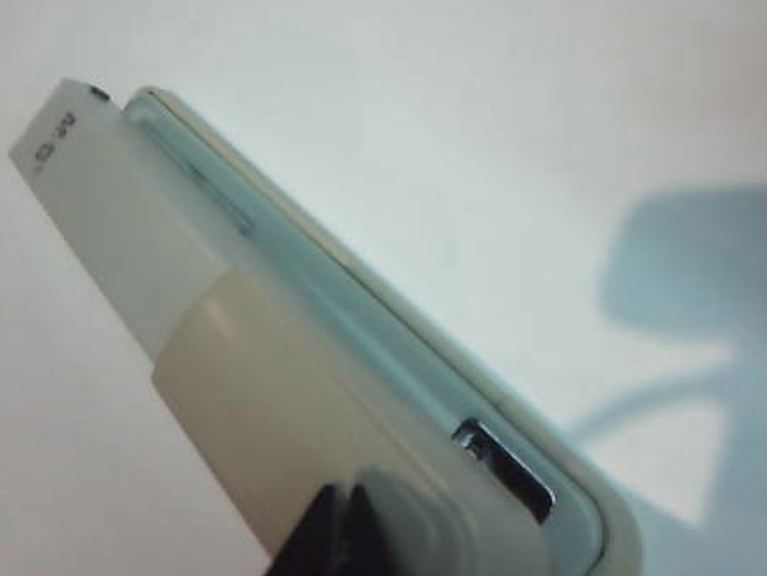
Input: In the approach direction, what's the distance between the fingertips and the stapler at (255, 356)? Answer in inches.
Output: Approx. 1.2 inches.
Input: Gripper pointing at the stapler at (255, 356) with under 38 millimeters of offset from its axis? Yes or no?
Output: Yes.
